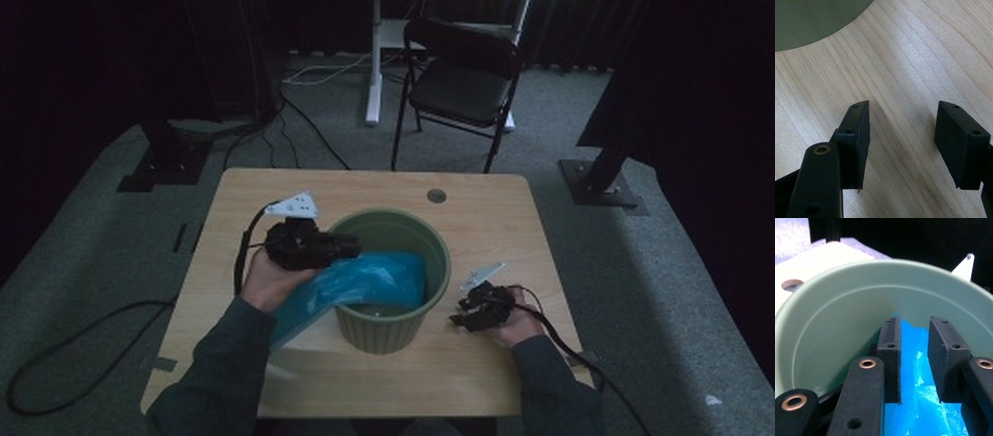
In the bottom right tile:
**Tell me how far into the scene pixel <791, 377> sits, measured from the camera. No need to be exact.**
Approx. 0.14 meters.

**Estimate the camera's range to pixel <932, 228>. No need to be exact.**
Approx. 1.16 meters.

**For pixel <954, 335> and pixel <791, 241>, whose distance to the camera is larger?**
Pixel <791, 241>.

